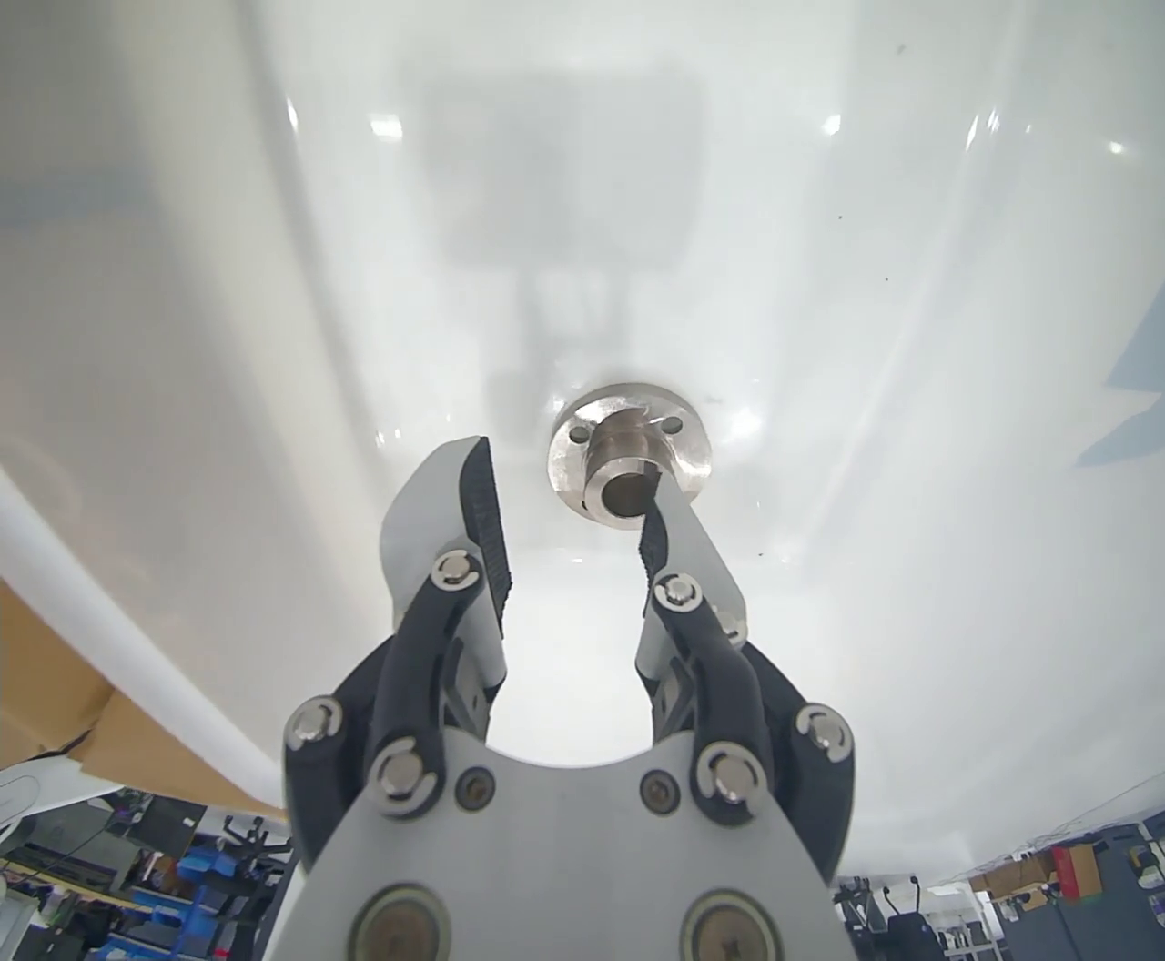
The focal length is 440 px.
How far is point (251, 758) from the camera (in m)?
0.11
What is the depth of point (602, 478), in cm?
13.3
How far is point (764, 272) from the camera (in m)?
0.12
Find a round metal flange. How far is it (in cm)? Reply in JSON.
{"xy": [616, 435], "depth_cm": 13.6}
